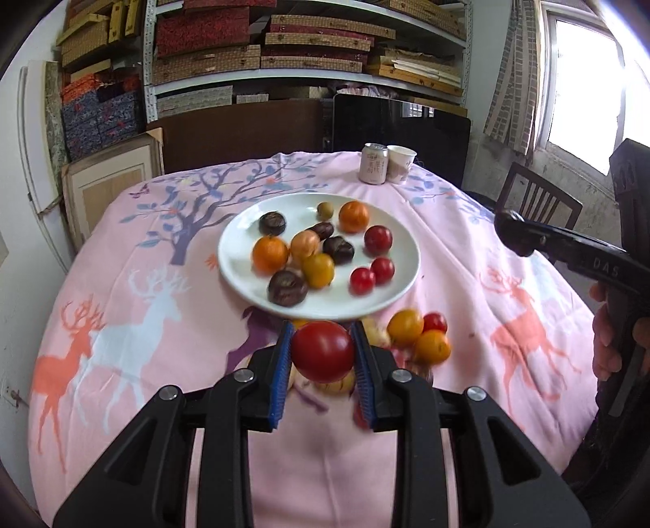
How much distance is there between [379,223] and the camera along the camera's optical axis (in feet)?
1.23

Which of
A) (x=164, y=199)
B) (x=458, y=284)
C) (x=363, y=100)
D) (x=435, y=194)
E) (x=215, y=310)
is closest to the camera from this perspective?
(x=215, y=310)

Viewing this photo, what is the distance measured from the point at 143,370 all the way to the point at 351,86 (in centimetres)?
149.6

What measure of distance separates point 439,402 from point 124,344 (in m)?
0.29

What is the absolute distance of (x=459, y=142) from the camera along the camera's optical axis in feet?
4.31

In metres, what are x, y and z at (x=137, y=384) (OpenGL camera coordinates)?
(-0.178, -0.113, -0.173)

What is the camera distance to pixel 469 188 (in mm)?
1513

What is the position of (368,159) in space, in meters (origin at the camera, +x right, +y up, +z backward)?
(0.107, 0.245, -0.526)

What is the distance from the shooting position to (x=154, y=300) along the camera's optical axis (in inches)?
9.99

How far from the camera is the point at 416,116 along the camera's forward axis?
1.16 metres

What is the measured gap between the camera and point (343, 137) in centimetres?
114.1

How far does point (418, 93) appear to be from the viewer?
120.6 centimetres

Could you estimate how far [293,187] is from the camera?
1.685ft

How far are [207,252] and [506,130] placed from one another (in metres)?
1.62

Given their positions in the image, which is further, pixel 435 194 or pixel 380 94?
pixel 380 94

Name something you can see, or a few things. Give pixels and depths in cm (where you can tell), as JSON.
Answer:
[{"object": "plate", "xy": [244, 284]}, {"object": "pink deer-print tablecloth", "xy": [122, 325], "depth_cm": 21.8}, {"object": "desk", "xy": [163, 325], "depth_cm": 23.1}, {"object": "red tomato", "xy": [323, 351], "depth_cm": 9.9}]

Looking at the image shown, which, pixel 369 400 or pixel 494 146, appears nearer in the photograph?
pixel 369 400

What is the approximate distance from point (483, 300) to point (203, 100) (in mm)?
1338
